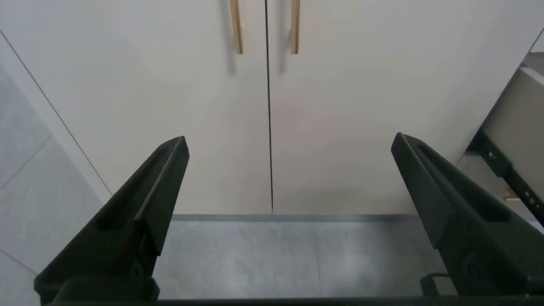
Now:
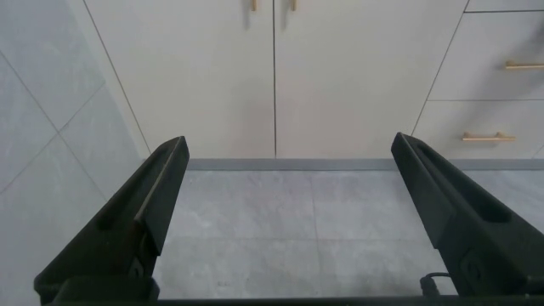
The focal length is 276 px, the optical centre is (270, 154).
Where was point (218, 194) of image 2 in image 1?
[203, 253]
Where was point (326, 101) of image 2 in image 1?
[337, 157]
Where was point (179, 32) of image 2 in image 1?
[140, 79]
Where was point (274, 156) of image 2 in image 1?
[271, 212]
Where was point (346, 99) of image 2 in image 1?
[362, 155]
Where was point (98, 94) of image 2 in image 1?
[38, 155]
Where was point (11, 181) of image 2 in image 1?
out of view
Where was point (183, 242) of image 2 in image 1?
out of view
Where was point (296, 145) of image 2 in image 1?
[297, 202]
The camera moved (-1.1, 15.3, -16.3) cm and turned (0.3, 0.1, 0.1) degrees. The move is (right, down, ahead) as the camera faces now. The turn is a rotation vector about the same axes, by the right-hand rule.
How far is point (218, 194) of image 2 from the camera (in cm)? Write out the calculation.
Same point in image 1: (203, 253)
Lens distortion: small
Corrected for the turn = (203, 253) rotated by (-0.3, -0.1, -0.1) degrees = (203, 255)
Disparity in y = 255 - 194 = 61 px
Pixels from centre = 255 - 154 = 101 px
Depth = (focal length * move down - pixels from centre * move ahead) / disparity = (276 * 15.3 - 101 * (-16.3)) / 61 = (4222.8 - (-1646.3)) / 61 = 5869.1 / 61 = 96.2 cm
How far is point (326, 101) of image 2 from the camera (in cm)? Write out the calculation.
Same point in image 1: (337, 157)
Lens distortion: small
Corrected for the turn = (337, 157) rotated by (-0.3, -0.1, -0.1) degrees = (337, 158)
Disparity in y = 158 - 101 = 57 px
Pixels from centre = 158 - 154 = 4 px
Depth = (focal length * move down - pixels from centre * move ahead) / disparity = (276 * 15.3 - 4 * (-16.3)) / 57 = (4222.8 - (-65.2)) / 57 = 4288 / 57 = 75.2 cm
